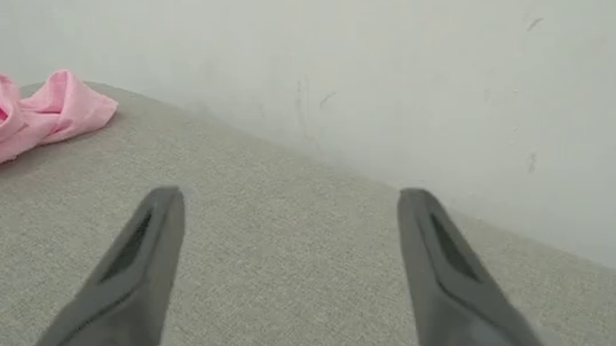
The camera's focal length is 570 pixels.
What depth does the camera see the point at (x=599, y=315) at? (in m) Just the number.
0.319
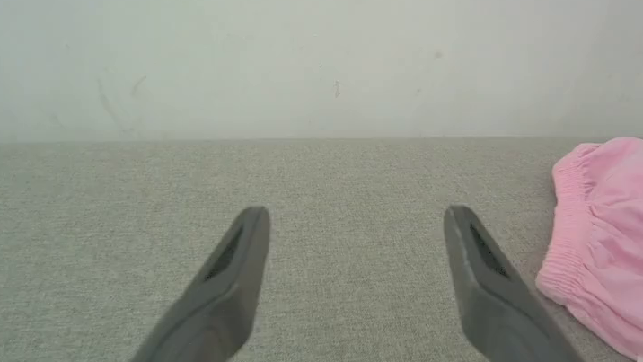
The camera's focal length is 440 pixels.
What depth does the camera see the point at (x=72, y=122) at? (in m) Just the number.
0.549
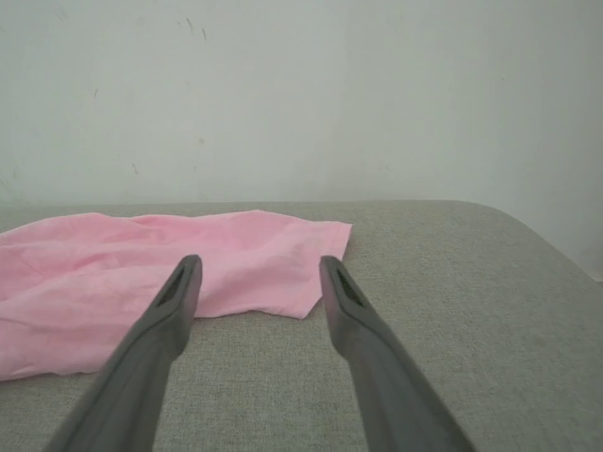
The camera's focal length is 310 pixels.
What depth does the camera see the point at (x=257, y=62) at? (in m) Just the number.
0.473
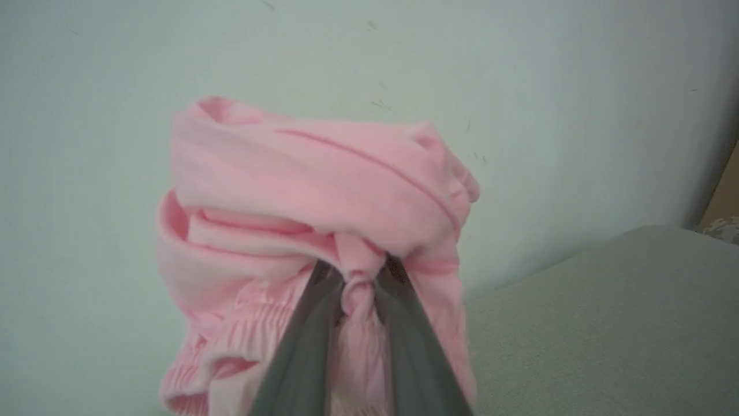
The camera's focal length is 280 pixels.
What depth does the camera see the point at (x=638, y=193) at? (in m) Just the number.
0.714
